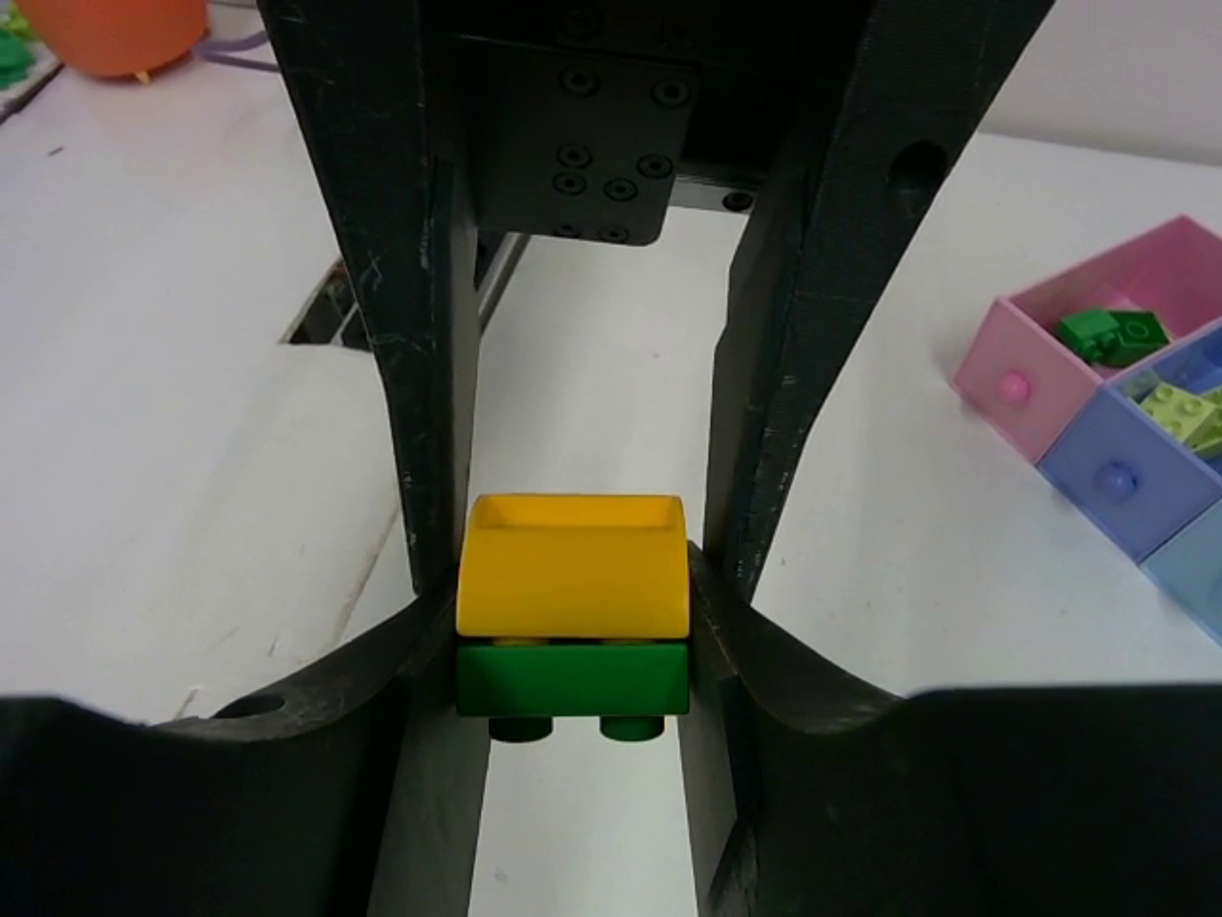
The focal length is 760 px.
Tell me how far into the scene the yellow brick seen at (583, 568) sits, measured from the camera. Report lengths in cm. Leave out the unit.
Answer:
11.0
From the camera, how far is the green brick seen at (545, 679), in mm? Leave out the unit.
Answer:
106
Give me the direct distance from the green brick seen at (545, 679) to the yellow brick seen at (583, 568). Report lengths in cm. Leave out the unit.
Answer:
1.6
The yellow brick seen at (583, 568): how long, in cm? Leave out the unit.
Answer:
3.3
